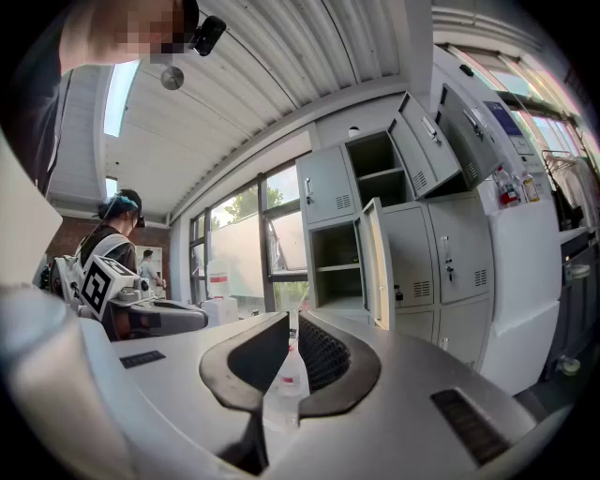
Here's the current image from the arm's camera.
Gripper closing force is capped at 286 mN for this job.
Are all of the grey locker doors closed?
No, some are open.
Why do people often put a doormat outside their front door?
It lets people wipe dirt and water off their shoes before going inside.
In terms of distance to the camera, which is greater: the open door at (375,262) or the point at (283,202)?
The point at (283,202).
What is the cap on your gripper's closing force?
286 mN
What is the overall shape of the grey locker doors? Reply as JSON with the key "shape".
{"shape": "rectangular"}
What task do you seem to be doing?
I seem to be handling a clear plastic bottle with my gripper near some grey lockers.
